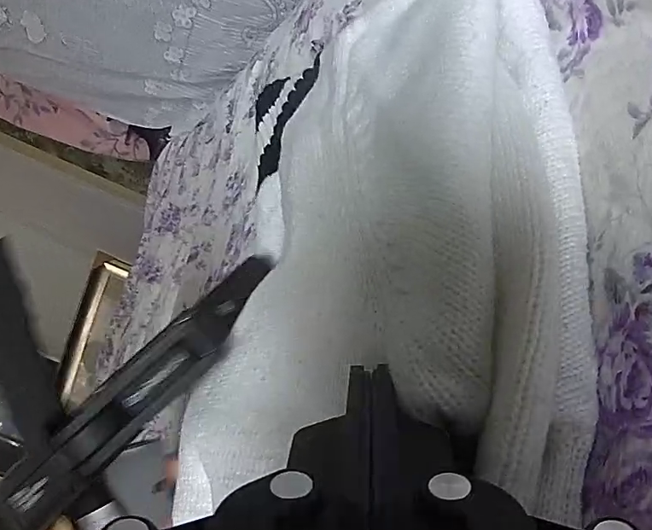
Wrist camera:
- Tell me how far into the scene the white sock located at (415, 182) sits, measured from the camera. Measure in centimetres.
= 13.5
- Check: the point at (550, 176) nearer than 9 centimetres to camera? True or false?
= False.
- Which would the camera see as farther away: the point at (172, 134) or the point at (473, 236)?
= point at (172, 134)
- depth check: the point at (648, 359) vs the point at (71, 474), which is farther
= point at (71, 474)
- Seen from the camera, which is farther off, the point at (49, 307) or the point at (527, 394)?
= point at (49, 307)
